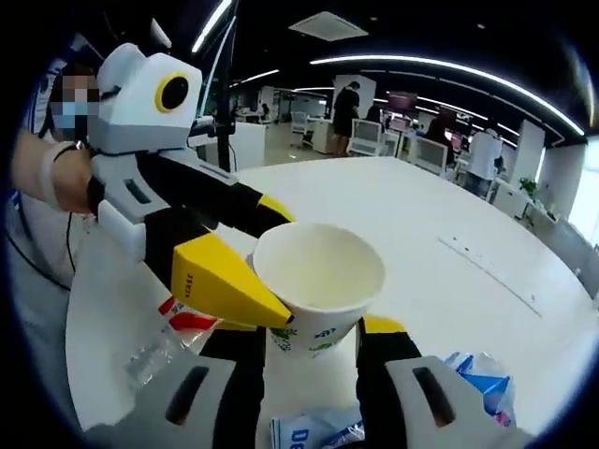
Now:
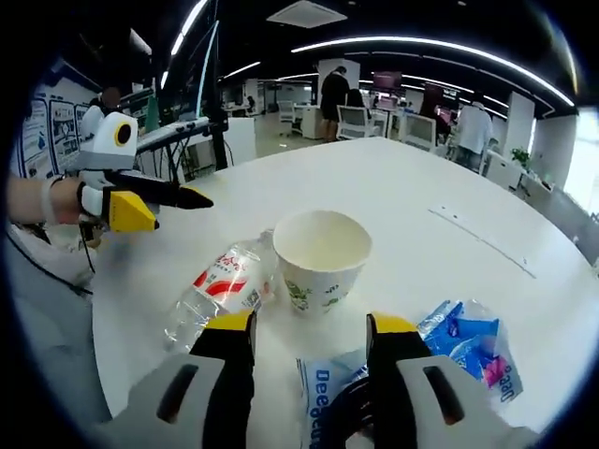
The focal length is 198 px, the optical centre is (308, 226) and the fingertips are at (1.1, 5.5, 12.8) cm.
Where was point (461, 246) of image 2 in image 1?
[472, 283]
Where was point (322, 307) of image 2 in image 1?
[309, 351]
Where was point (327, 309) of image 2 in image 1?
[315, 353]
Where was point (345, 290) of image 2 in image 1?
[341, 334]
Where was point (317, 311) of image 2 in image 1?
[302, 355]
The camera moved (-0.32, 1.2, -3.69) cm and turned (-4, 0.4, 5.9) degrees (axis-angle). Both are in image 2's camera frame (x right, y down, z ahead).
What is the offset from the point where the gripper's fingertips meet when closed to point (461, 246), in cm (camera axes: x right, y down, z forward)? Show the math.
In image 1: (472, 283)
Lens distortion: too large to triangulate
Estimated depth ~ 24.8 cm
Right of the camera ~ 24.8 cm
Down from the camera ~ 3.2 cm
From the fingertips = (right, down, depth) - fingertips = (24.8, 3.2, 24.8) - (1.1, 5.5, 12.8) = (23.7, -2.3, 12.0) cm
Between the fingers? no
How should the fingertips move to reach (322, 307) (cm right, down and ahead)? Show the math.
In image 1: (309, 351)
Lens distortion: too large to triangulate
Estimated depth ~ 15.1 cm
Right of the camera ~ 1.1 cm
Down from the camera ~ 6.5 cm
From the fingertips = (right, down, depth) - fingertips = (1.1, 6.5, 15.1) - (1.1, 5.5, 12.8) = (0.0, 1.0, 2.3) cm
Between the fingers? no
